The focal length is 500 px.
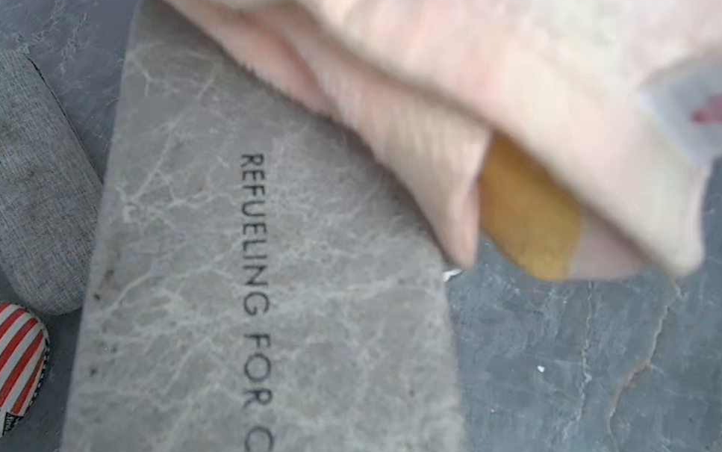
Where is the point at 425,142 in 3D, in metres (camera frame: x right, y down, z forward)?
(0.010, -0.013, 0.087)

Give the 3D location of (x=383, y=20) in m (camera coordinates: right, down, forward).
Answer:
(0.003, -0.031, 0.082)

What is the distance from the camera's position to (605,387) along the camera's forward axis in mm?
270

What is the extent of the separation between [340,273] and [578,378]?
0.210 m

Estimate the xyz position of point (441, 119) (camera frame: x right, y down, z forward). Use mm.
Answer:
(12, -16, 85)

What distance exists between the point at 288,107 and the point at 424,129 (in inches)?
1.47

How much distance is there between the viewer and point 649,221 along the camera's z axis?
8.2 centimetres

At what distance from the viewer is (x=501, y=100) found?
3.15 inches

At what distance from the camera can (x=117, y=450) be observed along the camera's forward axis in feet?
0.262

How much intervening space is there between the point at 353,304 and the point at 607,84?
0.170 feet

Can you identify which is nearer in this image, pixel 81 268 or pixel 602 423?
pixel 81 268

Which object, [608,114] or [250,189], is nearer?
[608,114]

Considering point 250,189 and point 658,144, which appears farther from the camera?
point 250,189

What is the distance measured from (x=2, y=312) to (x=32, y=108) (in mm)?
105

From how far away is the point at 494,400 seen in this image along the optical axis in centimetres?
25.9

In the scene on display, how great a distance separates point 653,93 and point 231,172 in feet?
0.238

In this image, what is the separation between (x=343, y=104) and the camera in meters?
0.093

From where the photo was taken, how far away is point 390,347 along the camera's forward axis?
0.093m

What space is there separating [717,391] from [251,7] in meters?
0.285

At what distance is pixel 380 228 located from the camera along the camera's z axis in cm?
10.3

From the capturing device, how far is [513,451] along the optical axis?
0.251 meters

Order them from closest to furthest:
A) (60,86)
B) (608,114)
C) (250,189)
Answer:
(608,114), (250,189), (60,86)

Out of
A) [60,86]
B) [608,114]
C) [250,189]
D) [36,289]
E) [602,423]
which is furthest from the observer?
[60,86]
